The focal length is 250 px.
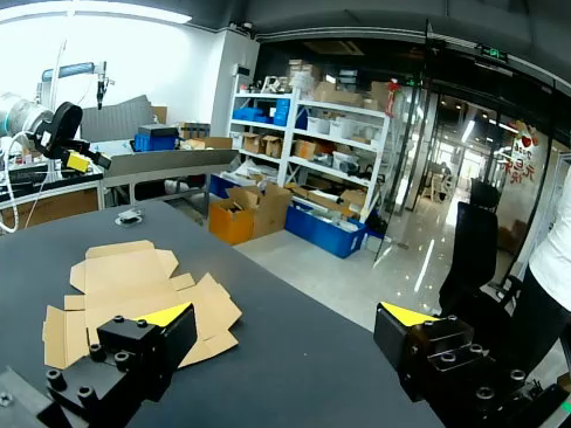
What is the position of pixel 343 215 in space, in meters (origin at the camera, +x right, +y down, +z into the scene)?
(0.607, 0.016, 2.545)

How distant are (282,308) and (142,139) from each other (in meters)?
2.26

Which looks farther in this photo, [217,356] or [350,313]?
[350,313]

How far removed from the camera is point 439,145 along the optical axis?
4.09 metres

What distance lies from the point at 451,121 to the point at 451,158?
30.23 inches

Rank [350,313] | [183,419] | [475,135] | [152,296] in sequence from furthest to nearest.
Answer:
[475,135] → [350,313] → [152,296] → [183,419]

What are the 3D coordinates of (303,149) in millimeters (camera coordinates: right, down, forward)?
(213, -770, 2850)

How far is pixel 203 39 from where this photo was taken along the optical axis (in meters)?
2.94

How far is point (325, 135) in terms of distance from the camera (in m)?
2.60

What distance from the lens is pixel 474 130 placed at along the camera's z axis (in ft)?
11.31

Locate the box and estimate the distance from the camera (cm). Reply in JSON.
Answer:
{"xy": [135, 297], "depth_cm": 38.8}

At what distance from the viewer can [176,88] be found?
3002mm

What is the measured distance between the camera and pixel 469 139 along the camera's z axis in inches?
140.43

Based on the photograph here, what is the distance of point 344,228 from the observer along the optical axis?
2.21m

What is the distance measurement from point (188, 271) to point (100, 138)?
283.9cm

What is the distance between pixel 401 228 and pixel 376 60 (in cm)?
276.0

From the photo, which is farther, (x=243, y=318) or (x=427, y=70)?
(x=427, y=70)

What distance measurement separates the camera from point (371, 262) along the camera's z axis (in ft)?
7.36
